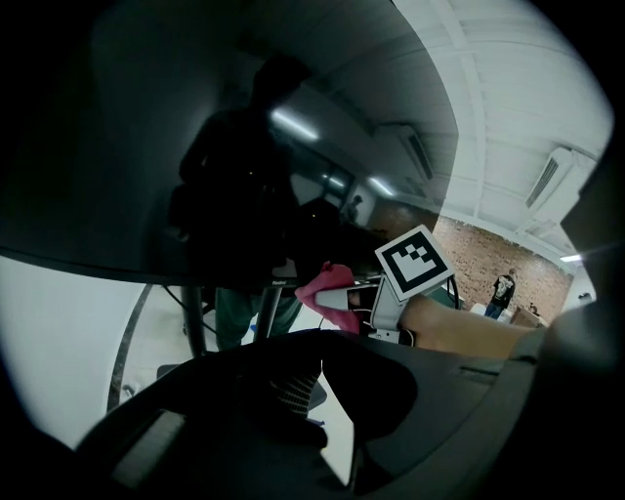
depth from camera for the surface at (265, 312) 40.7cm
Next, the distance between the surface at (241, 326) and the surface at (444, 214). 490.2cm
Depth check: which is nearer the camera, the surface at (444, 214) or the surface at (241, 326)? The surface at (241, 326)
Work out how far the surface at (231, 331) is from the camera's viewpoint. 71.4cm
the depth at the surface at (409, 296)? 14.0cm
camera to the surface at (346, 323) distance pls 19.7cm
the depth at the surface at (354, 328)? 19.1cm
